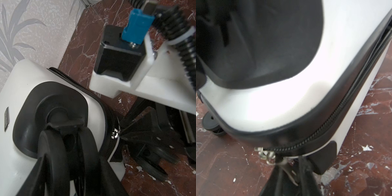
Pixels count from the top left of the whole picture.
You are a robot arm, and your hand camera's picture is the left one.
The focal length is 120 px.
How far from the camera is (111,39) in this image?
82mm

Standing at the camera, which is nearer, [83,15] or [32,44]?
[32,44]

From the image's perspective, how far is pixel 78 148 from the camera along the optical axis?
8.8cm

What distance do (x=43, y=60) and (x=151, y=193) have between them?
60.3 centimetres

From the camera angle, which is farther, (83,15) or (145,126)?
(83,15)

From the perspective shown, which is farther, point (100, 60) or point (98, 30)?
point (98, 30)

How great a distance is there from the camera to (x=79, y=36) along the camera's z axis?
1.912ft

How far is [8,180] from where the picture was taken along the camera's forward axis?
12.5cm

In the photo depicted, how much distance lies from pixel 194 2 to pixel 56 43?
1.740ft

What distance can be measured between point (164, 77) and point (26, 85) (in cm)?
18.2

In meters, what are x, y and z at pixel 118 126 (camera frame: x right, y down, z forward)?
(0.029, 0.041, 0.201)

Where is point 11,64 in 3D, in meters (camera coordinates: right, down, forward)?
(-0.384, -0.140, 0.485)

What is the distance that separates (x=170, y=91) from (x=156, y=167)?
0.154 m

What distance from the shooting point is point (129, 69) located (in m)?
0.089

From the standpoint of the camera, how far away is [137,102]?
16.8cm

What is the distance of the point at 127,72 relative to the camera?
0.091m

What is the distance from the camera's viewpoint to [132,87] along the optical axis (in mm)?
97
